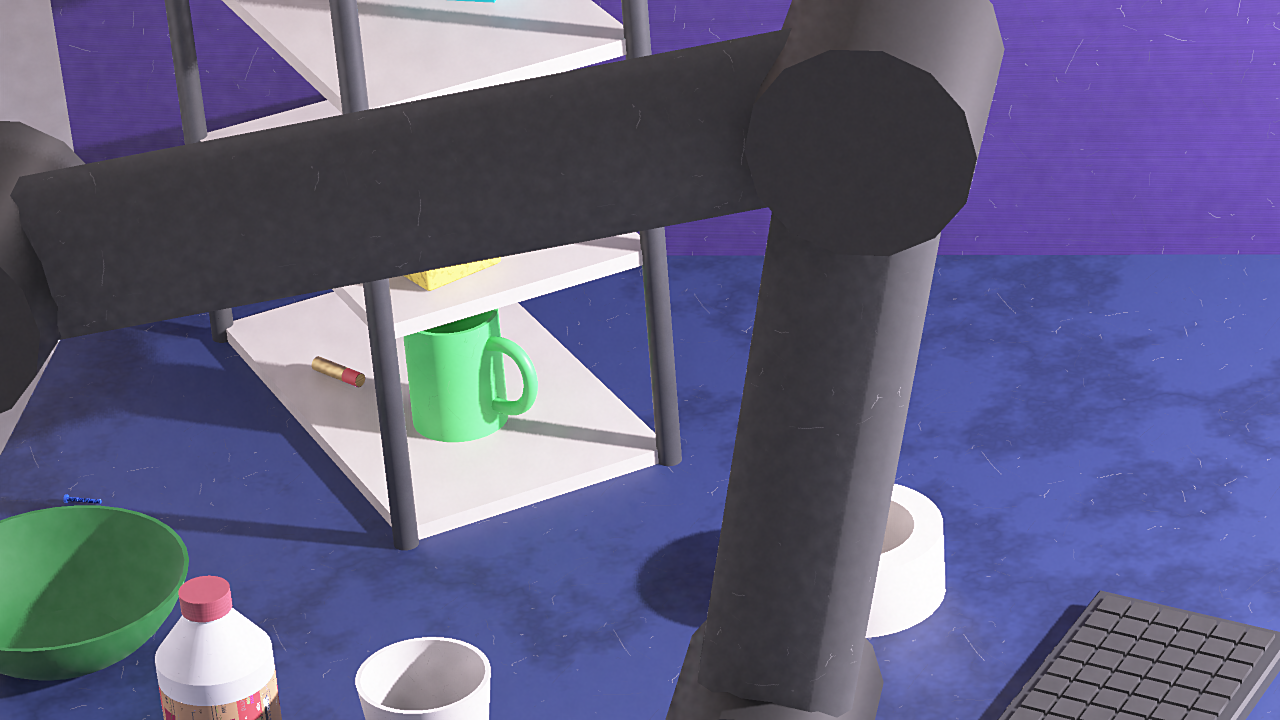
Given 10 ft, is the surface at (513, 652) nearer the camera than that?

yes

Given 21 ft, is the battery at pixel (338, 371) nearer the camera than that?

yes

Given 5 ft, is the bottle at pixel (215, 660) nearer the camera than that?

no

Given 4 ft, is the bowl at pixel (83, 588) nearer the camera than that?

no

